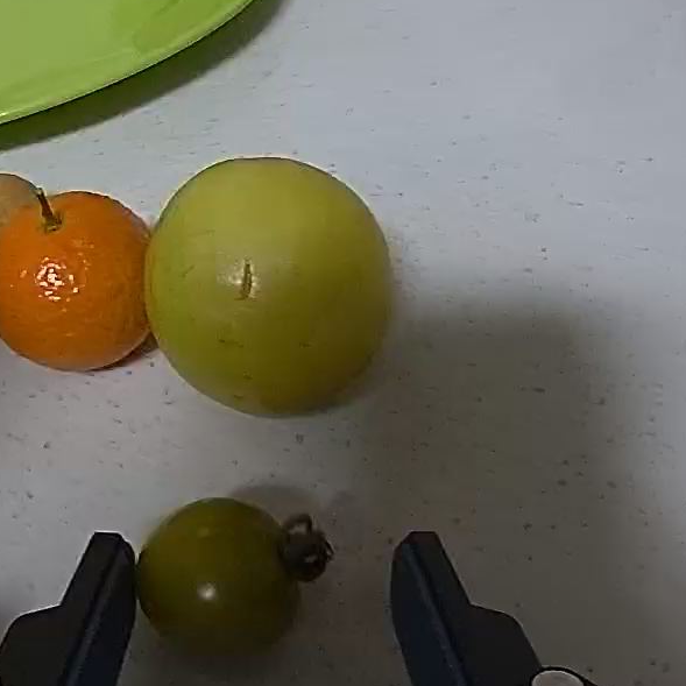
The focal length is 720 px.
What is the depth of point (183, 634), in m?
0.11
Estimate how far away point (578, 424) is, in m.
0.15
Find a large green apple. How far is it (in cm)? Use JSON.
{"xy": [268, 263], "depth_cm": 12.3}
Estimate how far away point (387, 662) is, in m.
0.12
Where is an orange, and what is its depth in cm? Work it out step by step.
Pixel: (68, 263)
Edge pixels: (65, 369), (67, 192)
Size in the image = √((67 - 65)² + (369 - 192)²) = 177 px
Actual size ≈ 3.8 cm
Distance from the camera = focal length × actual size / size in the image = 720 × 3.8 / 177 = 15.5 cm
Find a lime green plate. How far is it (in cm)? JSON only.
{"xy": [42, 26], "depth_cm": 25.8}
